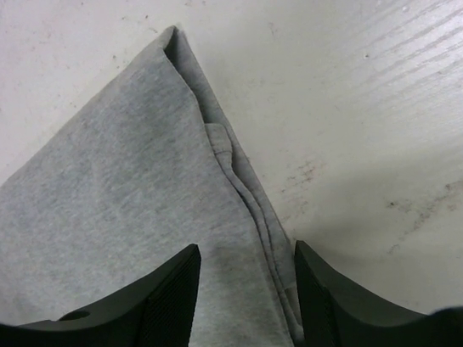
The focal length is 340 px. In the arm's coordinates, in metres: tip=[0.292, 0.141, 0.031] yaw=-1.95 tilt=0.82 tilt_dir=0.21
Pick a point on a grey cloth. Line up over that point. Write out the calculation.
Grey cloth: pixel (146, 176)
Spot straight below the gripper: (261, 242)
Error right in the image ≈ -0.073 m
Error up in the image ≈ 0.028 m
Image right, in the arm's axes = (cos(yaw), sin(yaw)) = (cos(-1.95), sin(-1.95)) = (-0.370, -0.929)
Image up, in the arm's axes = (-sin(yaw), cos(yaw)) = (0.929, -0.370)
Move = error right × image right + error up × image up = -0.073 × (-0.370, -0.929) + 0.028 × (0.929, -0.370) = (0.053, 0.057) m
Target = tip + move = (0.292, 0.141) + (0.053, 0.057) = (0.345, 0.198) m
Length of the move = √(0.053² + 0.057²) = 0.078 m
Lined up already (within 0.02 m)? 0.078 ≥ 0.02, so no
